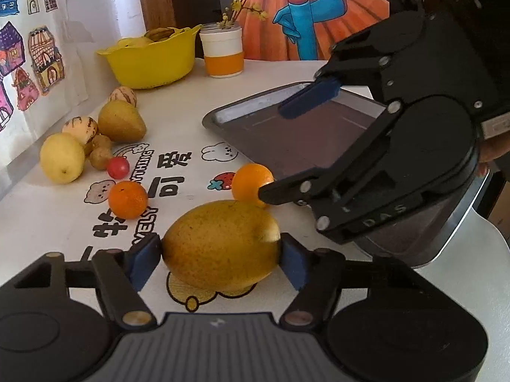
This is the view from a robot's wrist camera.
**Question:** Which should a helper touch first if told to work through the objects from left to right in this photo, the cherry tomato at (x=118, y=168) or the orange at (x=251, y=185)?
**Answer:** The cherry tomato

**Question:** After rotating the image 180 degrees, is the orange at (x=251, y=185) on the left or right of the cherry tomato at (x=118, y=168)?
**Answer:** Left

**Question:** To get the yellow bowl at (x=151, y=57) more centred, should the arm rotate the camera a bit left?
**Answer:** Yes

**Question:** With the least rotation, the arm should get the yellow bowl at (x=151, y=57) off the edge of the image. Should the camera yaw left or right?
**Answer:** Right

